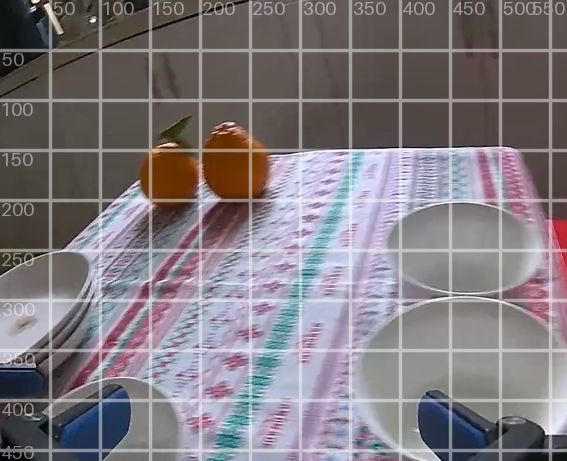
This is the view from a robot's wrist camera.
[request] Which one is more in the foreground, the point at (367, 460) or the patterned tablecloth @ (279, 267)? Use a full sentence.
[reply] Comparing the point at (367, 460) with the patterned tablecloth @ (279, 267), the nearer to the camera is the point at (367, 460).
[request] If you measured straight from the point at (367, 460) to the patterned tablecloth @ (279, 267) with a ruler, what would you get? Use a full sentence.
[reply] The real-world distance between the point at (367, 460) and the patterned tablecloth @ (279, 267) is approximately 21.3 centimetres.
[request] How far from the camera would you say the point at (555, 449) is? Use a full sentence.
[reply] Measured from the camera, the point at (555, 449) is 7.0 centimetres away.
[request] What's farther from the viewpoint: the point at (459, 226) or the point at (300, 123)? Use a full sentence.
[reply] Of the point at (459, 226) and the point at (300, 123), the one sitting further away is the point at (300, 123).
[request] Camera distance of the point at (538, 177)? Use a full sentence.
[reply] The estimated depth of the point at (538, 177) from the camera is 105.3 centimetres.
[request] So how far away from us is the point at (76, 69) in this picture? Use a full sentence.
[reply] The distance between the lens and the point at (76, 69) is 121.3 centimetres.
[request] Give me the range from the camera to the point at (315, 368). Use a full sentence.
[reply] The camera's distance to the point at (315, 368) comes out to 28.9 centimetres.
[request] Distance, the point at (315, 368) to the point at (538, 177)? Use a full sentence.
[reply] distance from the point at (315, 368) to the point at (538, 177) is roughly 103.4 centimetres
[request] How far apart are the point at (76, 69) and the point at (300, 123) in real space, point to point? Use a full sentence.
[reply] Going straight from the point at (76, 69) to the point at (300, 123) covers 70.8 centimetres.
